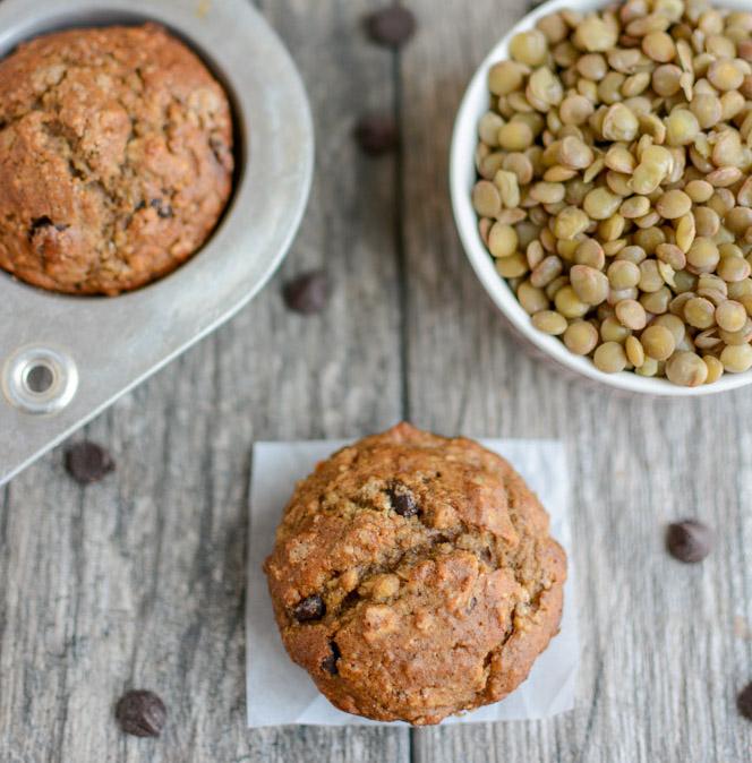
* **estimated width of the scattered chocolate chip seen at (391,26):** 0.5 in.
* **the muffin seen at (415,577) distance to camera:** 10.6 in.
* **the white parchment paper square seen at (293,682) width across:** 3.0 in.
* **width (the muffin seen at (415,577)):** 2.5 in.
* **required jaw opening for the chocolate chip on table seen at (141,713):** 0.5 in.
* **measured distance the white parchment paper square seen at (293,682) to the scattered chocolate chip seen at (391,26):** 6.6 in.
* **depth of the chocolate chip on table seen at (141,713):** 11.7 in.
